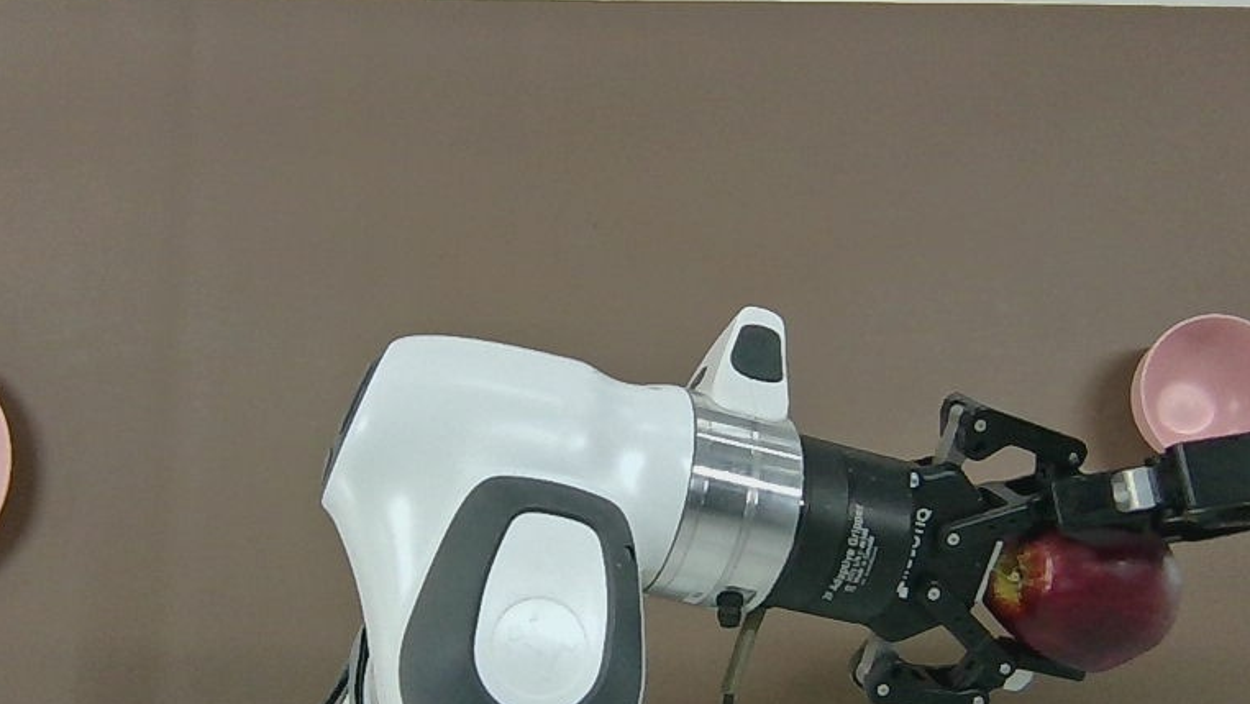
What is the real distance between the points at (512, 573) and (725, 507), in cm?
9.6
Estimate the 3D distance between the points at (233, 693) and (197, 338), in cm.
27.7
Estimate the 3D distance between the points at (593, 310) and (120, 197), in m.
0.387
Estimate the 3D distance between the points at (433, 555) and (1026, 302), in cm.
65.3
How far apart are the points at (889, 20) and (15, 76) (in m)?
0.723
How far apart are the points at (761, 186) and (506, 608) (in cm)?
61.3
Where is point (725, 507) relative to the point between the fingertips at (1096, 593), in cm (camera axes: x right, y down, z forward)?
-18.4, -4.6, -9.0
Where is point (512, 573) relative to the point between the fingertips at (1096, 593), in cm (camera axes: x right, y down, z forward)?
-26.4, -2.7, -14.1
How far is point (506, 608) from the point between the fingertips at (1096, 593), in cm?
30.3
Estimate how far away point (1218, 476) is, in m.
0.444
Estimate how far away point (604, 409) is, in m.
0.434
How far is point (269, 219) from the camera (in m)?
0.898
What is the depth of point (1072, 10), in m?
0.932
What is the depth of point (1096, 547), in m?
0.495
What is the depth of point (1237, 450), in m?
0.448
